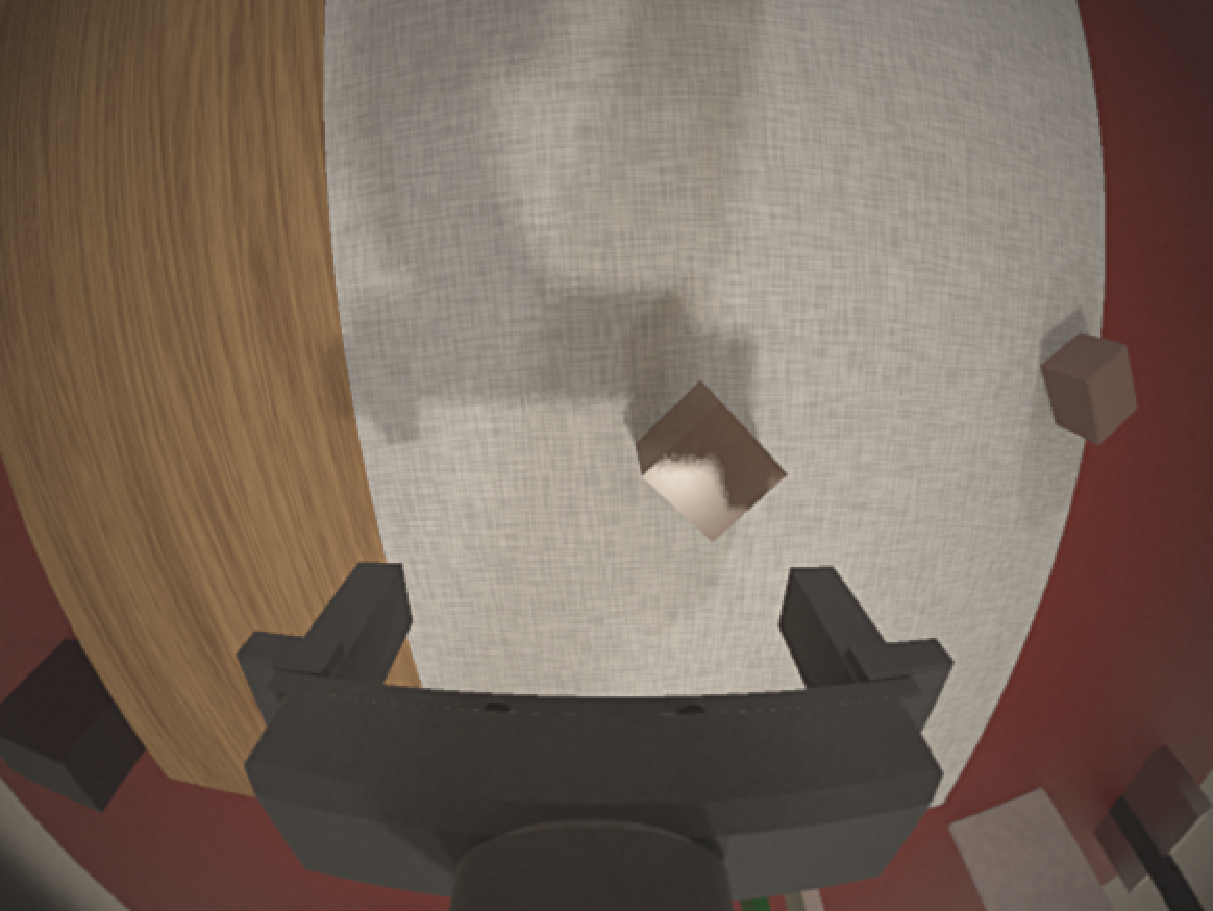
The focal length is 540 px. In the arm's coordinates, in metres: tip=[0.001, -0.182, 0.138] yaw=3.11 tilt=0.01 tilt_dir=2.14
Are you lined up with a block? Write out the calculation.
Block: pixel (707, 461)
Going straight down, the gripper lands at: (595, 485)
Error right in the picture ≈ 0.036 m
Error up in the picture ≈ 0.024 m
Picture right, in the arm's axes = (cos(yaw), sin(yaw)) = (cos(3.11), sin(3.11)) = (-1.000, 0.032)
Picture up, in the arm's axes = (-sin(yaw), cos(yaw)) = (-0.032, -1.000)
Move = error right * picture right + error up * picture up = 0.036 * (-1.000, 0.032) + 0.024 * (-0.032, -1.000) = (-0.037, -0.023) m
New position = tip + move = (0.001, -0.182) + (-0.037, -0.023) = (-0.036, -0.205) m
Distance to move = sqrt((-0.037)^2 + (-0.023)^2) = 0.044 m
Lined up (within 0.02 m)? 0.044 >= 0.02, so no
